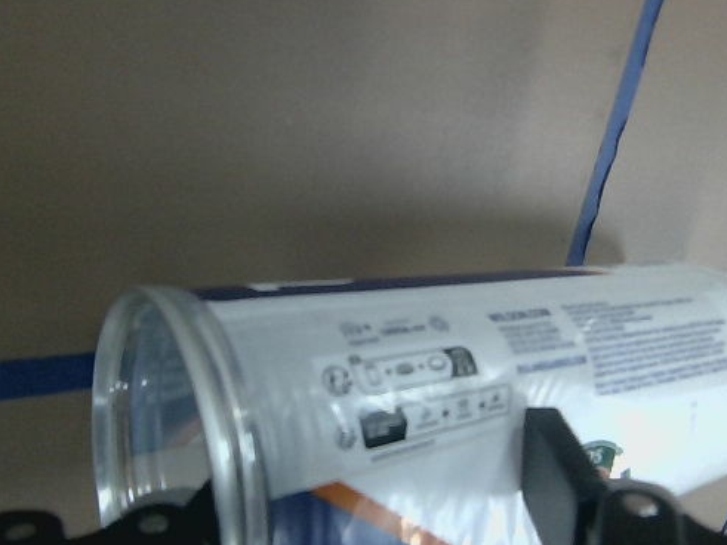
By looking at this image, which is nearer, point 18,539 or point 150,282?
point 18,539

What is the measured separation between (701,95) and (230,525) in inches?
9.34

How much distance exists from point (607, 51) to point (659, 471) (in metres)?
0.130

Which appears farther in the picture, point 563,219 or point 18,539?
point 563,219

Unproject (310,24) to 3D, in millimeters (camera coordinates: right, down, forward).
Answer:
(-12, -58, 162)

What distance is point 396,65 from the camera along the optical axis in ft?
0.592

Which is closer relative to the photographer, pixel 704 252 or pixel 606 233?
pixel 606 233

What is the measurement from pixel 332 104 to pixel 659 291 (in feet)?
0.342

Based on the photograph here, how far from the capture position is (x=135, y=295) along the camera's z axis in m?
0.150

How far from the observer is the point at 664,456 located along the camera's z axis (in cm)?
17.7

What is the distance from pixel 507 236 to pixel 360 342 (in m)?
0.116

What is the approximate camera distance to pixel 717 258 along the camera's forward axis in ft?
1.042

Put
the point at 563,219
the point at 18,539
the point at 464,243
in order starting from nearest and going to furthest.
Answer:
the point at 18,539, the point at 464,243, the point at 563,219

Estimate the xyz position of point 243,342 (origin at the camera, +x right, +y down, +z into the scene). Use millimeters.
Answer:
(-20, 12, 117)

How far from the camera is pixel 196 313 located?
120mm

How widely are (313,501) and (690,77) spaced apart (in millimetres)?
217

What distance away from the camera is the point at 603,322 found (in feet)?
0.559

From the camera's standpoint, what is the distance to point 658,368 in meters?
0.174

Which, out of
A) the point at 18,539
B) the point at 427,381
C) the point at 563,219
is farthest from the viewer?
the point at 563,219

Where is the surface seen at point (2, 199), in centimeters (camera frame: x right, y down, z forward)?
(-7.3, -1.5, 13.9)

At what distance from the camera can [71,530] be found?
18.0 cm

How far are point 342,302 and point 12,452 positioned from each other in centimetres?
9.1

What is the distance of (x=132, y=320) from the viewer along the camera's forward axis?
0.153 m
